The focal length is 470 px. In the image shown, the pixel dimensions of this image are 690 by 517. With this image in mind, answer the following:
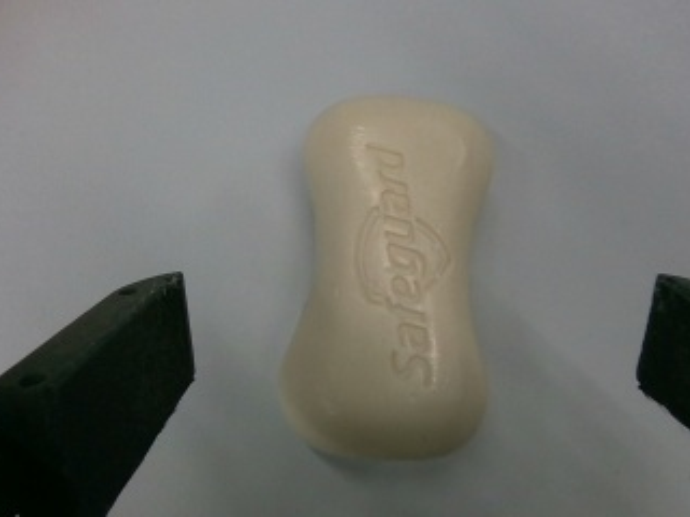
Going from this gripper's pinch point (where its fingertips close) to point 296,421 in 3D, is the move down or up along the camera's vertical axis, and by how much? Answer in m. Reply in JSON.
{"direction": "down", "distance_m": 0.032}

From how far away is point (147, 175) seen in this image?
146 mm

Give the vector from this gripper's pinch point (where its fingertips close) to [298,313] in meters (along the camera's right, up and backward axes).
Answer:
(-0.029, -0.010, -0.027)

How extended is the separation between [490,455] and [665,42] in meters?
0.151

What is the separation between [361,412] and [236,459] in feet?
0.158

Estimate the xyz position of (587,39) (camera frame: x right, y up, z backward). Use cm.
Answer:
(8.3, 7.5, -15.5)

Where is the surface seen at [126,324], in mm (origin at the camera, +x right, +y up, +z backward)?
(-33, -10, -73)

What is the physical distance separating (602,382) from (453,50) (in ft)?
0.378

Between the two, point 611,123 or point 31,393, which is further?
point 611,123

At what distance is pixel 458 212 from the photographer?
11.2cm

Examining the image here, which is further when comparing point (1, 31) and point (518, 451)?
point (1, 31)

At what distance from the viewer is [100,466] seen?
0.221ft

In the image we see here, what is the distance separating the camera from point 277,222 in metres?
0.143

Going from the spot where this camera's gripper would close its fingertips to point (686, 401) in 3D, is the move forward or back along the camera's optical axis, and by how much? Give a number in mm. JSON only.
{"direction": "back", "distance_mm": 36}

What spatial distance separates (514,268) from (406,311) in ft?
0.173

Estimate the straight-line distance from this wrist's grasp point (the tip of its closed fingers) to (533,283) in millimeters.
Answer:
51

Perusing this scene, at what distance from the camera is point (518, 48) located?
0.154 metres

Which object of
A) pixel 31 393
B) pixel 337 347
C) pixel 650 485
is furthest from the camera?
pixel 650 485

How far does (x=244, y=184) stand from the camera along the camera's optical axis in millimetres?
146

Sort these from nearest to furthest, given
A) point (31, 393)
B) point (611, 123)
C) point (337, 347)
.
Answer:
point (31, 393) < point (337, 347) < point (611, 123)

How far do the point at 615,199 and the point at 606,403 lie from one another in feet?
0.209

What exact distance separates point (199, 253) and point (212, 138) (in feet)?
0.119

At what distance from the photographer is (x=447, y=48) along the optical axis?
15.4 centimetres

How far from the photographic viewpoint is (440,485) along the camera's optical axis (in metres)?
0.130

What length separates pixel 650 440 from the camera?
0.132 metres

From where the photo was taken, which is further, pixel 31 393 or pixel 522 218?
pixel 522 218

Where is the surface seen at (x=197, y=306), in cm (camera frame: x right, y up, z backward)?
(-4.3, -1.4, -13.9)
